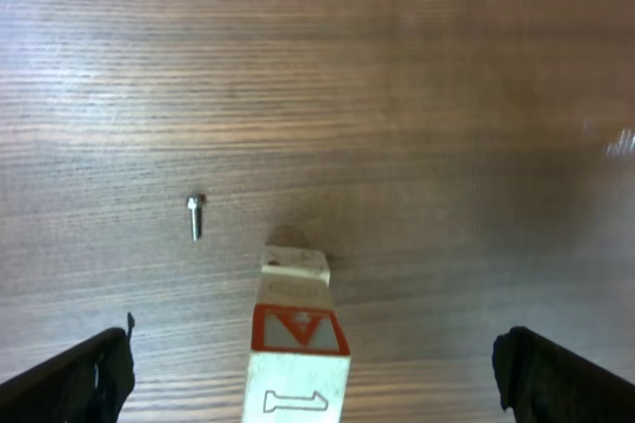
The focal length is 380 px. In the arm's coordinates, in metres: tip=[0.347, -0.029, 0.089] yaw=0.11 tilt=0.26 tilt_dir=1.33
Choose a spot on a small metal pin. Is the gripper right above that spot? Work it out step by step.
Small metal pin: at (195, 200)
Going straight down, the gripper lands at: (299, 237)
Gap right in the picture ≈ -0.049 m
Gap up in the picture ≈ 0.020 m
Picture right, in the arm's axes = (cos(yaw), sin(yaw)) = (cos(0.11), sin(0.11)) = (0.994, 0.110)
Picture up, in the arm's axes = (-sin(yaw), cos(yaw)) = (-0.110, 0.994)
Move = gap right × picture right + gap up × picture up = -0.049 × (0.994, 0.110) + 0.020 × (-0.110, 0.994) = (-0.051, 0.014) m
Goal = tip + move = (0.347, -0.029) + (-0.051, 0.014) = (0.296, -0.015) m
Distance to move = √((-0.051)² + 0.014²) = 0.053 m
Lined up (within 0.02 m)? 0.053 ≥ 0.02, so no
